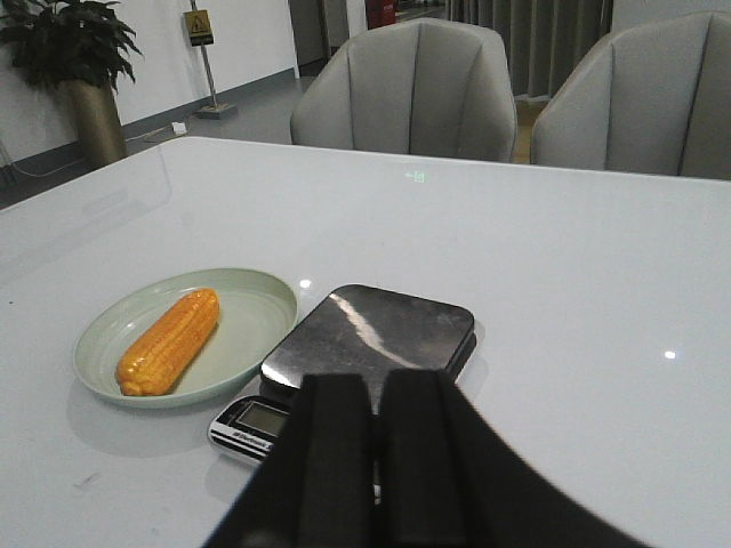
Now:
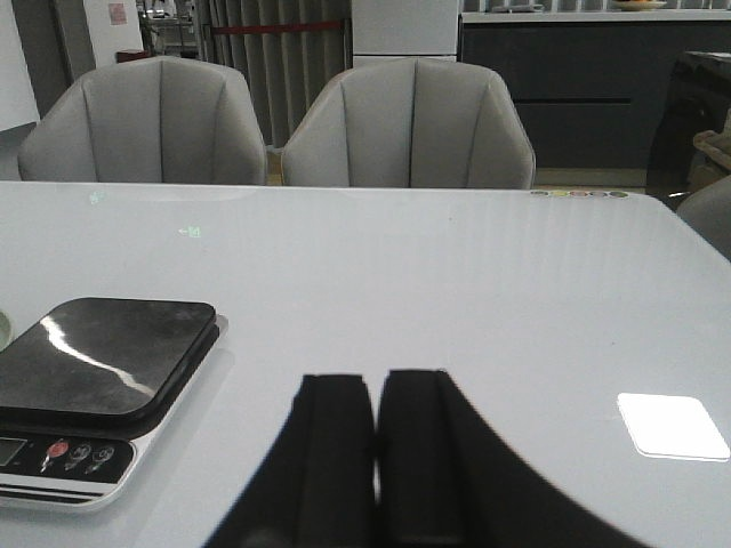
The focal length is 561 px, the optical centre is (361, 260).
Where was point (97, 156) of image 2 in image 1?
[355, 119]
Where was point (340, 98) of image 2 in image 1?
[609, 62]
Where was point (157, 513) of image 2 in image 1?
hidden
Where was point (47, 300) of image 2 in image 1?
[320, 273]
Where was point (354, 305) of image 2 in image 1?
[618, 326]
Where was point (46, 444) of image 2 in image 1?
hidden
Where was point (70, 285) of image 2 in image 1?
[337, 261]
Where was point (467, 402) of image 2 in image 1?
on the gripper
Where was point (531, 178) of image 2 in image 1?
out of view
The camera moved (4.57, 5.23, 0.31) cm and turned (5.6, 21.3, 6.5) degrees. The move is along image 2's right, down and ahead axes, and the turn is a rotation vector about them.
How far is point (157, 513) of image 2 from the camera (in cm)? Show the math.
Match in image 1: hidden, so can't triangulate
Depth by eye: about 32.4 cm
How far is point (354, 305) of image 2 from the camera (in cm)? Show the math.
Match in image 1: (618, 326)
Lens distortion: small
Corrected for the turn = (618, 326) rotated by (-5.6, -21.3, -6.5) degrees = (404, 358)
Parallax in y = 358 - 305 = 53 px
Pixels from centre = 358 - 260 = 98 px
Depth = (focal length * move down - pixels from centre * move ahead) / parallax = (561 * 5.23 - 98 * 0.31) / 53 = (2934.03 - 30.38) / 53 = 2903.65 / 53 = 54.8 cm
